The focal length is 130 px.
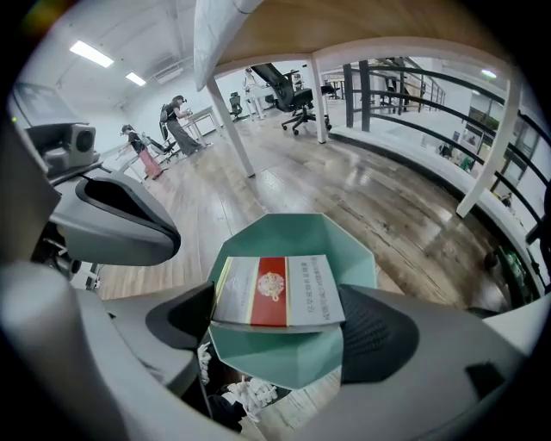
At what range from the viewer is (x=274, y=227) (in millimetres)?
230

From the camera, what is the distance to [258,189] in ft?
2.517

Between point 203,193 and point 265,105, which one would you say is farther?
point 265,105

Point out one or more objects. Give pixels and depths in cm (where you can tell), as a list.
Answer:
- bin (298, 238): 24.2 cm
- box (277, 291): 7.6 cm
- laced shoe (245, 396)

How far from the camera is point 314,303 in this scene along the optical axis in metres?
0.067

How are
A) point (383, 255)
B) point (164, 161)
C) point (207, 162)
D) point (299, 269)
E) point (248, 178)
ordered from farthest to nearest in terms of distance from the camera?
point (164, 161), point (207, 162), point (248, 178), point (383, 255), point (299, 269)

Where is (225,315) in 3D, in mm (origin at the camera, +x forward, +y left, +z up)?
(64, 29, -56)

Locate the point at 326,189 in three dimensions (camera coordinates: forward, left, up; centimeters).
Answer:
(61.9, -26.1, 15.7)

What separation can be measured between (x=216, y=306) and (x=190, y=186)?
1419mm

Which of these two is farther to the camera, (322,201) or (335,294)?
(322,201)

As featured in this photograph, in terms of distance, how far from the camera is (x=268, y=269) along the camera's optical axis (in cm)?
9.1

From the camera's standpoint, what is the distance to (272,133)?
4.981 ft

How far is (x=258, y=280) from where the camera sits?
84 millimetres

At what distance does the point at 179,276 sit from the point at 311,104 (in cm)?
189.8

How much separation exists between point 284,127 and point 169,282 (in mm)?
1916

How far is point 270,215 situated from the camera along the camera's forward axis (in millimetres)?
214

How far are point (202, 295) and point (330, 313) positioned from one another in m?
0.074

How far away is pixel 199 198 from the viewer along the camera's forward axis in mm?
921
